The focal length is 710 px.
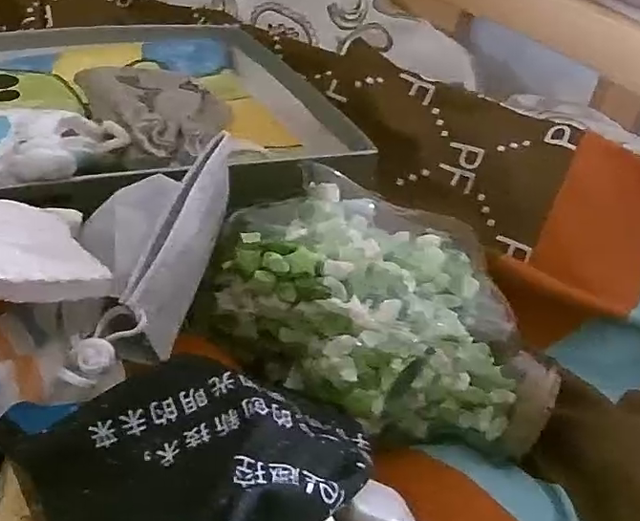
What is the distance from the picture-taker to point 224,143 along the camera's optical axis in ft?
0.929

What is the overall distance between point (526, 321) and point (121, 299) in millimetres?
236

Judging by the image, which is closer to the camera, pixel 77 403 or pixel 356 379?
pixel 77 403

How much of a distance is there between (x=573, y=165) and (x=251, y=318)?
0.241 metres

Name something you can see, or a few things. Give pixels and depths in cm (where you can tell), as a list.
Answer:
- grey tray (317, 114): 46.3 cm
- black printed cloth (193, 467)

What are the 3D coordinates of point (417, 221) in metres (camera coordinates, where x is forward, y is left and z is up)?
(0.353, -0.049, 0.020)

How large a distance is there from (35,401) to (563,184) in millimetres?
334

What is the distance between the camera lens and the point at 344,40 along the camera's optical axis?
63.4cm

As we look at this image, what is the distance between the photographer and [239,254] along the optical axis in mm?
305

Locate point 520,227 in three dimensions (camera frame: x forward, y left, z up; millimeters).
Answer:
(430, -123, 22)

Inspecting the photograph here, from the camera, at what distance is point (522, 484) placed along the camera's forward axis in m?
0.297

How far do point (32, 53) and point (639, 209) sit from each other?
44.8 centimetres

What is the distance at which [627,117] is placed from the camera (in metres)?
0.534

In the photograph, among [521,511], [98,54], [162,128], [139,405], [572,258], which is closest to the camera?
[139,405]

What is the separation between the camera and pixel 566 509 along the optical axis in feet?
0.926

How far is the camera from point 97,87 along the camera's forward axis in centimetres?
42.1

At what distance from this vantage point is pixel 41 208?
0.292m

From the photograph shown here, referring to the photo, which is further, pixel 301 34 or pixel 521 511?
pixel 301 34
